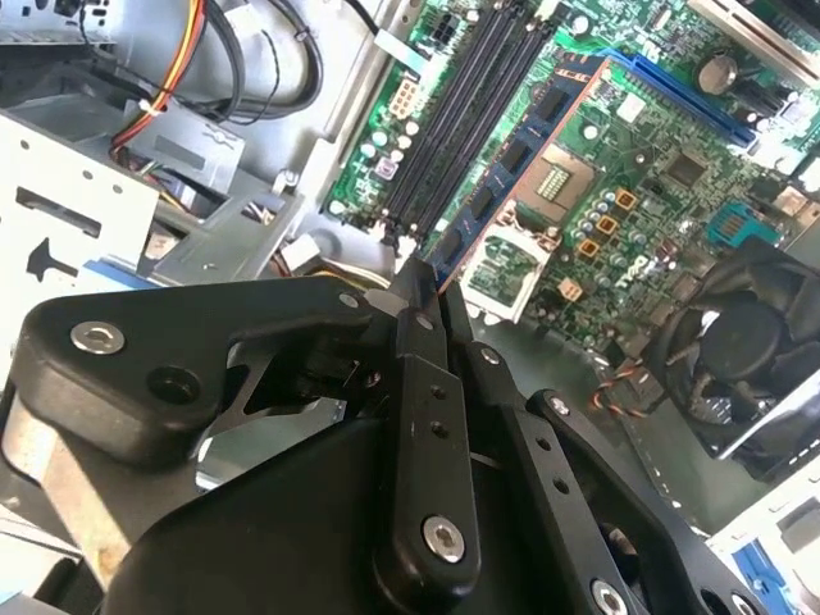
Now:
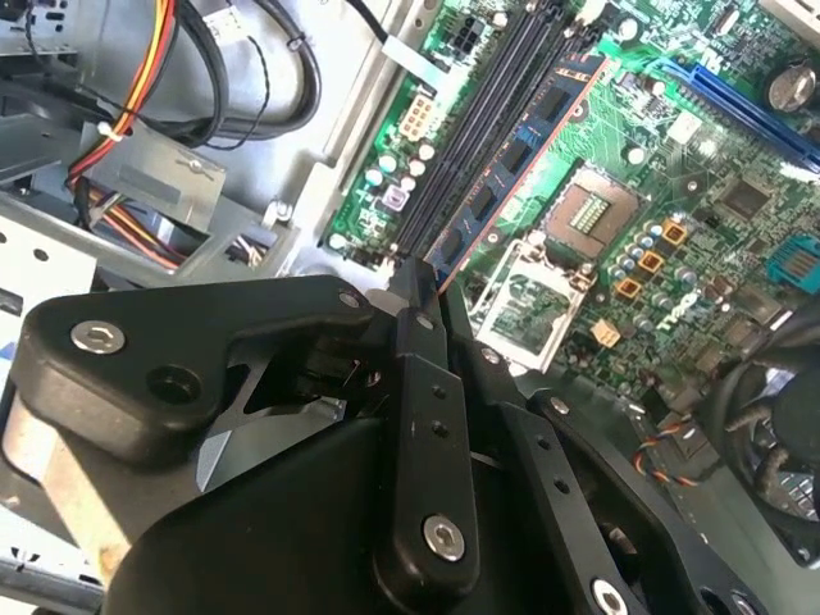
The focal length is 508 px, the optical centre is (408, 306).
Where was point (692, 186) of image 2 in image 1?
[640, 159]
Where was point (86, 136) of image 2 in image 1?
[128, 111]
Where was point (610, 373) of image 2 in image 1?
[576, 327]
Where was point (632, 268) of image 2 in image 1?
[590, 230]
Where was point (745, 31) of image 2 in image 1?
[677, 26]
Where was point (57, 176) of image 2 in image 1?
[102, 145]
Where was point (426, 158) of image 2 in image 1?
[412, 133]
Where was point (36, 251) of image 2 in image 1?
[114, 186]
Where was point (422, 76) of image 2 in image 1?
[408, 63]
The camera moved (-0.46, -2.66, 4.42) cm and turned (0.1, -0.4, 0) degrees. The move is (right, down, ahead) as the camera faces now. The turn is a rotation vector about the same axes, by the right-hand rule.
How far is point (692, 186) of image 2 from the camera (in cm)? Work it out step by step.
Match in image 1: (640, 159)
Lens distortion: small
Corrected for the turn = (640, 159) rotated by (-0.1, 0.4, 0) degrees = (644, 159)
Disparity in x = 644 - 692 = -48 px
Pixels from centre = 644 - 408 = 236 px
Depth = (focal length * move right - pixels from centre * move ahead) / disparity = (508 * (-0.46) - 236 * 4.42) / (-48) = (-233.68 - 1043.12) / (-48) = -1276.8 / (-48) = 26.6 cm
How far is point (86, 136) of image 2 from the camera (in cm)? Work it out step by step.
Match in image 1: (128, 111)
Lens distortion: small
Corrected for the turn = (128, 111) rotated by (-0.1, 0.4, 0) degrees = (133, 113)
Disparity in x = 133 - 86 = 47 px
Pixels from centre = 133 - 408 = -275 px
Depth = (focal length * move right - pixels from centre * move ahead) / disparity = (508 * (-0.46) - (-275) * 4.42) / 47 = (-233.68 - (-1215.5)) / 47 = 981.82 / 47 = 20.9 cm
